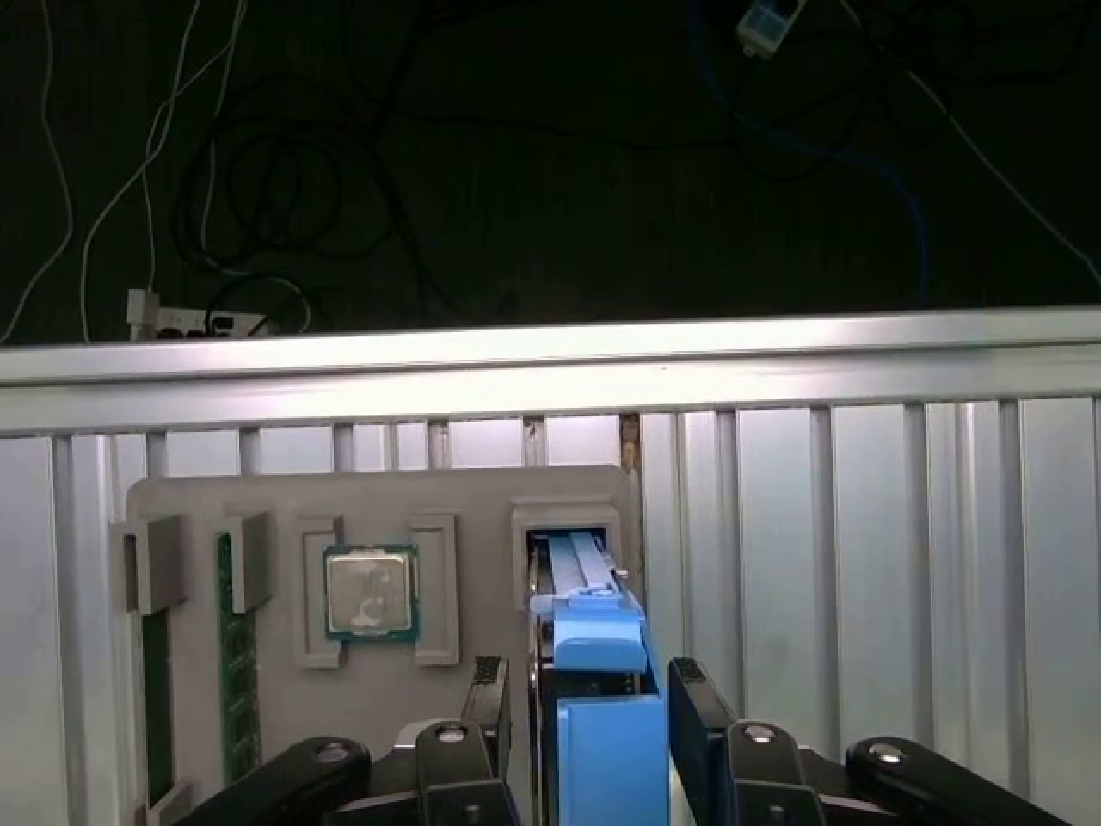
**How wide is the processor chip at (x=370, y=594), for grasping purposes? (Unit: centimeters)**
Around 3.6 centimeters.

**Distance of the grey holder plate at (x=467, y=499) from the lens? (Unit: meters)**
Around 0.274 meters.

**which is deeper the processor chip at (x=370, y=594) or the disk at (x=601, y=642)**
The processor chip.

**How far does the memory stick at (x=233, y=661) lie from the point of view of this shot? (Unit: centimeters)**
Around 25.5 centimeters.

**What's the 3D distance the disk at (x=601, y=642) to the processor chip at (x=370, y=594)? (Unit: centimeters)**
Around 15.7 centimeters.

